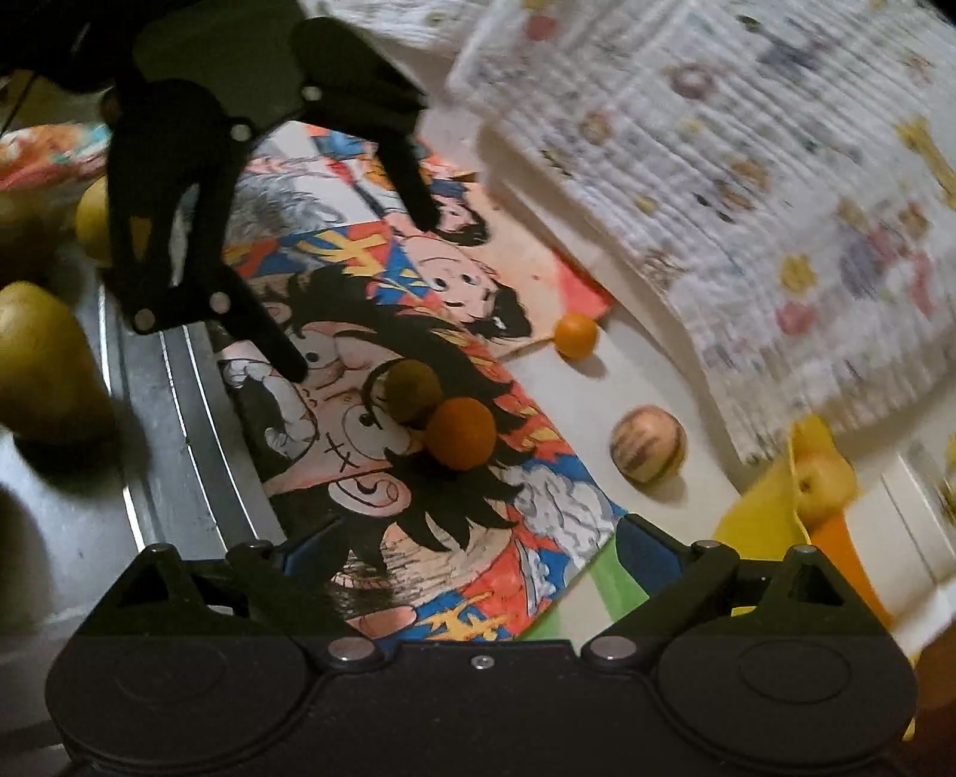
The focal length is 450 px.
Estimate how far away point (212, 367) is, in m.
0.167
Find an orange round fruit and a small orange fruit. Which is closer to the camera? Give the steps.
Orange round fruit: pixel (461, 432), depth ≈ 20.1 cm
Small orange fruit: pixel (575, 336), depth ≈ 31.2 cm
Comparison: 20.1 < 31.2
Closer: orange round fruit
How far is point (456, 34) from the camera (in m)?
0.339
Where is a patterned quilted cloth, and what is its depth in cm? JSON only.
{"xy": [746, 210], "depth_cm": 25.2}
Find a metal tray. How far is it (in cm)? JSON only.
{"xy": [167, 419], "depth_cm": 15.4}
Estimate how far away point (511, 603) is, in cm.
17.7
